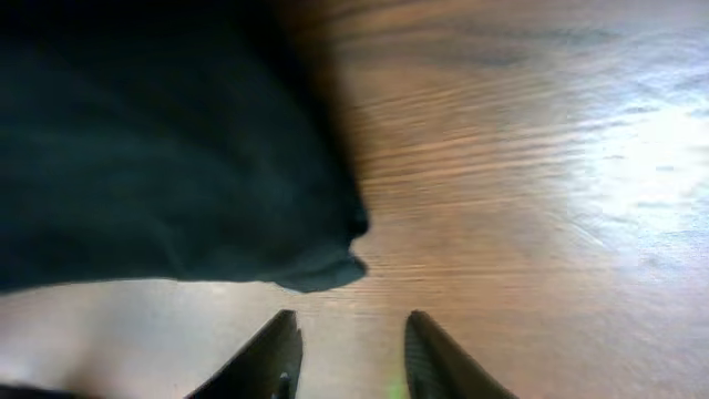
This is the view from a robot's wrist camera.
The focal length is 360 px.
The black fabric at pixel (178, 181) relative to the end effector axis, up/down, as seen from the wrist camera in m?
You need 0.023 meters up.
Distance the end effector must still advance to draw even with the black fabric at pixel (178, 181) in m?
Around 0.048 meters forward.
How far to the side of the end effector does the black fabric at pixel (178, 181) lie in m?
Probably 0.063 meters to the left.
